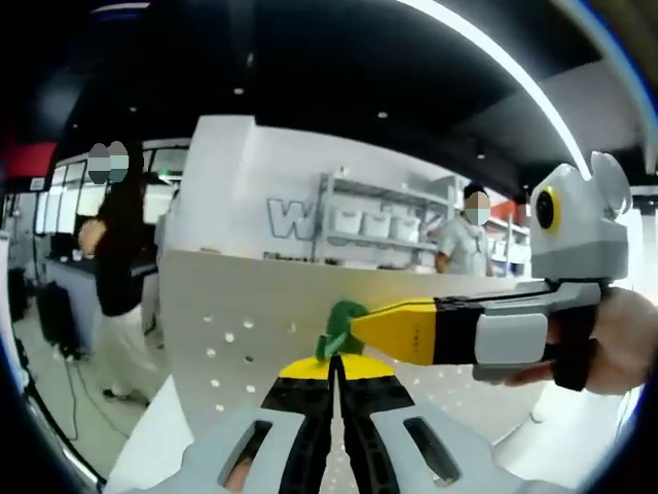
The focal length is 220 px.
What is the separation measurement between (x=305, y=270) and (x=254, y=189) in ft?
8.453

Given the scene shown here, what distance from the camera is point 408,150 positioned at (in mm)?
2668

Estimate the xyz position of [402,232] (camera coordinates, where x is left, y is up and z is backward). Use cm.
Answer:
(-73.5, 20.2, -217.7)

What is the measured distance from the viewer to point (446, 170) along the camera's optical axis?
117.36 inches

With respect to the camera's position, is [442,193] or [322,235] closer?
[322,235]

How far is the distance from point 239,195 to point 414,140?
2.264 metres

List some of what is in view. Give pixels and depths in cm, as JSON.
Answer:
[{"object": "pale mounting plate", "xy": [247, 310], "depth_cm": 12.2}, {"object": "green hook", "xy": [338, 327], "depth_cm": 12.3}]

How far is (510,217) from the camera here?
267.8 cm

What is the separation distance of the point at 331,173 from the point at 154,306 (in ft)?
7.583

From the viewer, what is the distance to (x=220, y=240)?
2137mm

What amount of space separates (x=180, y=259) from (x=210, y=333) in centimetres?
5.0

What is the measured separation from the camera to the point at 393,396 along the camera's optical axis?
0.062 m

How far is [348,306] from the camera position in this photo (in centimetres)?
12.7

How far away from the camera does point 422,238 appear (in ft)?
8.063

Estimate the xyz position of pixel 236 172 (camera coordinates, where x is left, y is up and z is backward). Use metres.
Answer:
(1.036, 0.868, -2.130)

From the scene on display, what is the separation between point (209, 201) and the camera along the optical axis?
206.8cm

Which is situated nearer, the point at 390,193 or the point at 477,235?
the point at 477,235

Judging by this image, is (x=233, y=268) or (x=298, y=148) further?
(x=298, y=148)
